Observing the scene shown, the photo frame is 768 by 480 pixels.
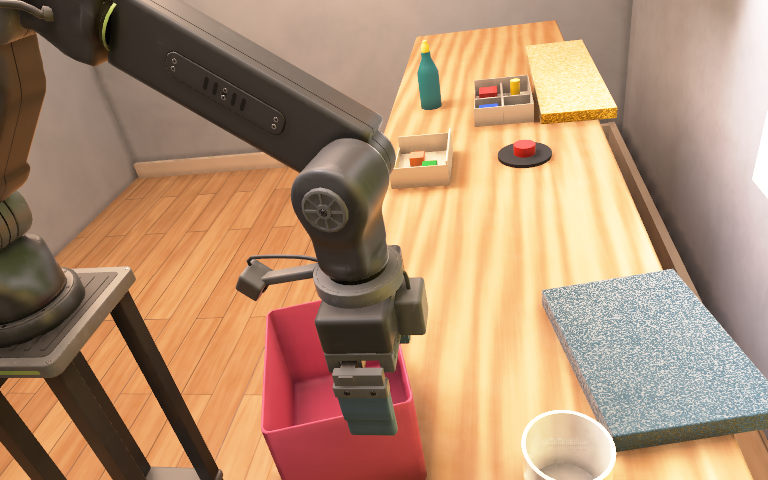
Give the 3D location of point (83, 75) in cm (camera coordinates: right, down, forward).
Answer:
(-157.4, -86.2, 299.4)

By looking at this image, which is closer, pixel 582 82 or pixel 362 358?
pixel 362 358

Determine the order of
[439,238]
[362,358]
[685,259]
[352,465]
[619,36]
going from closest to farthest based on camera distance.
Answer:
[362,358] < [352,465] < [439,238] < [685,259] < [619,36]

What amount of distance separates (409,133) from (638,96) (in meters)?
1.487

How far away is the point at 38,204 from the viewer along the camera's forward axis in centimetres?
266.1

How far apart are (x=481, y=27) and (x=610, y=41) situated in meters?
0.594

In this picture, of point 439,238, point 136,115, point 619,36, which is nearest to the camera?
point 439,238

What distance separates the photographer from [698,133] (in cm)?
179.0

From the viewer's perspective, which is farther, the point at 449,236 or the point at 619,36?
the point at 619,36

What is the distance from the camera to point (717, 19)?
5.241 ft

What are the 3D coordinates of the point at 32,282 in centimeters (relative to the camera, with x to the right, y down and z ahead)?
(-42.1, 5.1, 68.5)

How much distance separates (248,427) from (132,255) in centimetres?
131.0

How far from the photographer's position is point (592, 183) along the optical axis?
116.0 centimetres

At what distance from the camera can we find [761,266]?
140.1 centimetres

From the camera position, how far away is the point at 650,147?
7.722 ft

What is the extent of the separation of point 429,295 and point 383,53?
2124 millimetres

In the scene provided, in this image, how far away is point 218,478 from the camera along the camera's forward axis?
3.345ft

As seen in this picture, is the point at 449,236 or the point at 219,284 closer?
the point at 449,236

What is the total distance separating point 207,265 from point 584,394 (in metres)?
2.023

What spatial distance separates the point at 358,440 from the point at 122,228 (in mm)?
2635

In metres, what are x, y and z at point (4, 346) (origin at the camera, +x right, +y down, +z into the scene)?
(-0.452, 0.127, 0.681)

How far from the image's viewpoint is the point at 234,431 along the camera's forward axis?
5.545 feet

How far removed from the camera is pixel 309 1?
272.0 centimetres
